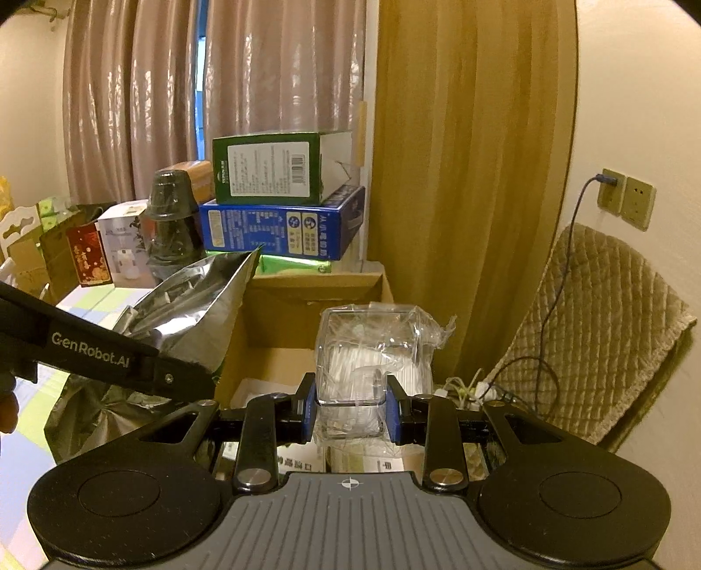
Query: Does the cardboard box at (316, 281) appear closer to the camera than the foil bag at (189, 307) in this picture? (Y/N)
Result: N.
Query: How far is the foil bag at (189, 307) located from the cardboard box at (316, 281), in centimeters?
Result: 29.5 cm.
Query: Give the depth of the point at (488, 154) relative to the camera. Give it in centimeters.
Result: 65.5 cm.
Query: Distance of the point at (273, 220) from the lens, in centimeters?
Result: 54.9 cm.
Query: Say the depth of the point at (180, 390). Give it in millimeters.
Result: 128 mm.
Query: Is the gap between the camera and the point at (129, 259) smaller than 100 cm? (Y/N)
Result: Y.
